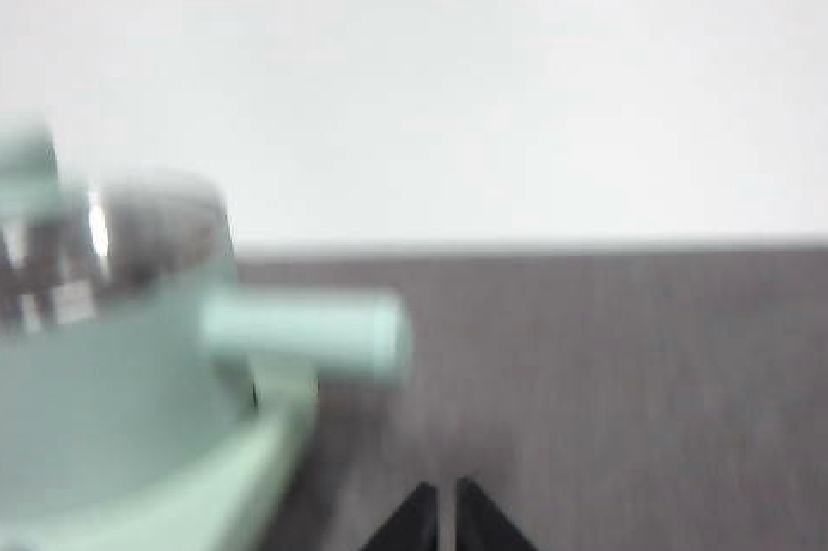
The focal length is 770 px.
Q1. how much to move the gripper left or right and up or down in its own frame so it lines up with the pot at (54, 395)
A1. Left: 14.0 cm, down: 5.4 cm

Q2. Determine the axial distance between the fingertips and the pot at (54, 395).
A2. 14.7 cm

